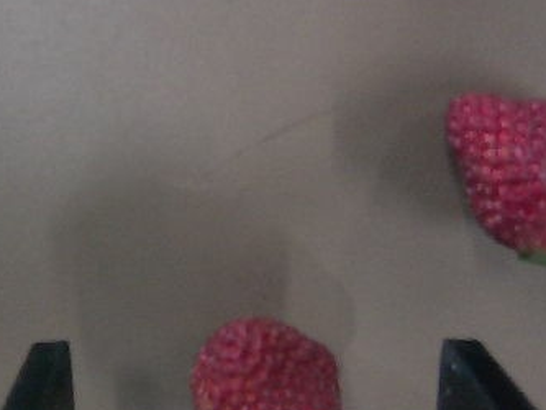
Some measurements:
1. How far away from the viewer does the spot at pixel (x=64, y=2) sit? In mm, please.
approx. 147 mm
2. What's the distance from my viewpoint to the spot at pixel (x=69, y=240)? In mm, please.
approx. 163 mm
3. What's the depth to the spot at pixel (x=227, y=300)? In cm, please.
approx. 17.1 cm
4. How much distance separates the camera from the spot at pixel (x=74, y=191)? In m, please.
approx. 0.159 m
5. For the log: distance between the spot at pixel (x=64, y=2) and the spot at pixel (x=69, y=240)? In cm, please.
approx. 5.0 cm
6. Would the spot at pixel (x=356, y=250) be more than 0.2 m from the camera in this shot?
no
